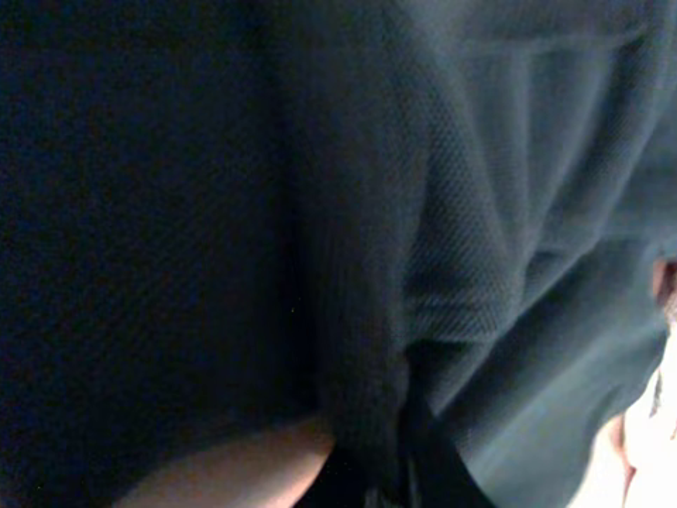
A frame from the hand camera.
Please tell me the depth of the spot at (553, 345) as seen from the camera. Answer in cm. about 17.1cm
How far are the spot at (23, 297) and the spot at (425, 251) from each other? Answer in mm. about 76mm
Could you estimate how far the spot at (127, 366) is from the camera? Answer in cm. about 8.1cm
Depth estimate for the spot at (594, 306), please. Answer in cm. about 18.4cm
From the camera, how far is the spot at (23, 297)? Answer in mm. about 71mm
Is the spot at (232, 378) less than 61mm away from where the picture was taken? nope
